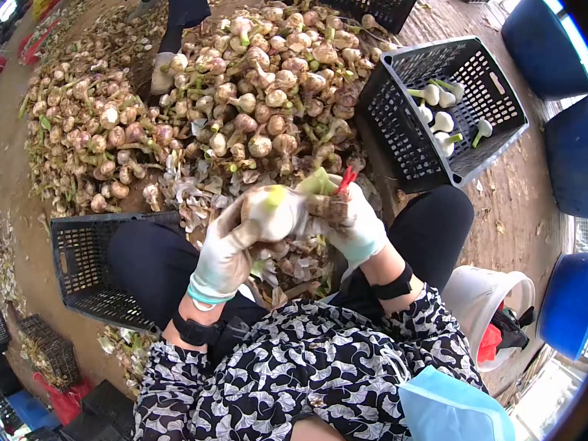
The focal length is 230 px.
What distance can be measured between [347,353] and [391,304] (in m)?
0.11

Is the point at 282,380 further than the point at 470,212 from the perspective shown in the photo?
No

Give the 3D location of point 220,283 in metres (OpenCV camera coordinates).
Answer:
(-0.085, 0.075, 0.258)

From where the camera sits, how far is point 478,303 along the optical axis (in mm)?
383

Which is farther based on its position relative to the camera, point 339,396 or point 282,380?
point 282,380

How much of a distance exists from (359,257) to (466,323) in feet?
1.27

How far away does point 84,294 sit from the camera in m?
0.55

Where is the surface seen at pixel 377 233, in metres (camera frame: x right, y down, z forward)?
(0.103, 0.016, 0.272)

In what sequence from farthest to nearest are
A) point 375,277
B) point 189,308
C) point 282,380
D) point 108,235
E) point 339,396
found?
point 108,235 → point 375,277 → point 189,308 → point 282,380 → point 339,396

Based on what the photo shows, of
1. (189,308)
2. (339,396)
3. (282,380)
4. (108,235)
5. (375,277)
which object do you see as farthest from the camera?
(108,235)

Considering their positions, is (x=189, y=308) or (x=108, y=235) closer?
(x=189, y=308)

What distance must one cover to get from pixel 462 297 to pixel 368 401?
0.45 m

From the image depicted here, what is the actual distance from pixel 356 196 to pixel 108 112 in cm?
67.1

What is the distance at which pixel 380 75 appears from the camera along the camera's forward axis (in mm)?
386

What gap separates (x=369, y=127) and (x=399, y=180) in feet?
0.53

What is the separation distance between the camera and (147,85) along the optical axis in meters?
0.63

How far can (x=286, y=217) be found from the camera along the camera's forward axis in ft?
0.86

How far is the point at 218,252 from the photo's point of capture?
242 millimetres

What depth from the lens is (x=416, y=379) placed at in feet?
0.44

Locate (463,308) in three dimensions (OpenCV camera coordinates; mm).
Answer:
(412, 214, 417)

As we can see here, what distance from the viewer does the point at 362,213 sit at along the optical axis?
0.26m

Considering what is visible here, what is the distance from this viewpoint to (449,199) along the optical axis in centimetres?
33.2

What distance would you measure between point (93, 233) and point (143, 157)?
0.35 meters
